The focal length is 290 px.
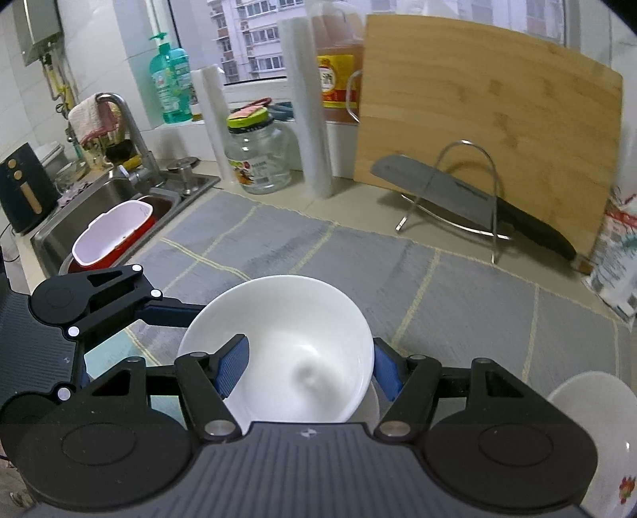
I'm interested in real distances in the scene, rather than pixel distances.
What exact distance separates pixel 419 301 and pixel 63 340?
32.3 centimetres

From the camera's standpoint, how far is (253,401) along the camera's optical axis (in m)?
0.160

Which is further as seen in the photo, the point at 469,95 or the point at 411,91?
the point at 411,91

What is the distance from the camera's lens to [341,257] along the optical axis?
378 millimetres

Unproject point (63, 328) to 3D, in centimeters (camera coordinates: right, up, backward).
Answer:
(-13.5, -3.1, -12.0)

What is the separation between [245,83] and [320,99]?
36.5 centimetres

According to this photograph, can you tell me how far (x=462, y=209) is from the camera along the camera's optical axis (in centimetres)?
32.8

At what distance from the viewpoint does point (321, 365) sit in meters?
0.168

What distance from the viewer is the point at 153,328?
1.106ft

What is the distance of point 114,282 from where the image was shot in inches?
6.24

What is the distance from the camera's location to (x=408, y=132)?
32.9 centimetres

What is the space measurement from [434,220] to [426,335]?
19.9cm

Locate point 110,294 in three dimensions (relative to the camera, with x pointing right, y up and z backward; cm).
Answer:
(-12.4, -1.4, -15.6)

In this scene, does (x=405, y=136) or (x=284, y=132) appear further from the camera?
(x=284, y=132)

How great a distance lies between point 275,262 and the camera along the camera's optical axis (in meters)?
0.388

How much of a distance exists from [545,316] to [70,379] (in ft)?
1.392

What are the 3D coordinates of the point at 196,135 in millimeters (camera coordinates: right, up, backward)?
(-283, 344, -651)

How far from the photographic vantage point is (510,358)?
0.799 ft

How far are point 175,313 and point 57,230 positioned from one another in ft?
3.090

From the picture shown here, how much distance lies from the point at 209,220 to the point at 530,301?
49.8cm

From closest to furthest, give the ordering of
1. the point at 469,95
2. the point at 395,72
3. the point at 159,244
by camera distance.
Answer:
the point at 469,95, the point at 395,72, the point at 159,244

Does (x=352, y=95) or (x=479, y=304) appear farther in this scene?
(x=352, y=95)

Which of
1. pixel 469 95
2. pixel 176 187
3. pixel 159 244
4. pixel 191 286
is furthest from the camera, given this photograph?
pixel 176 187
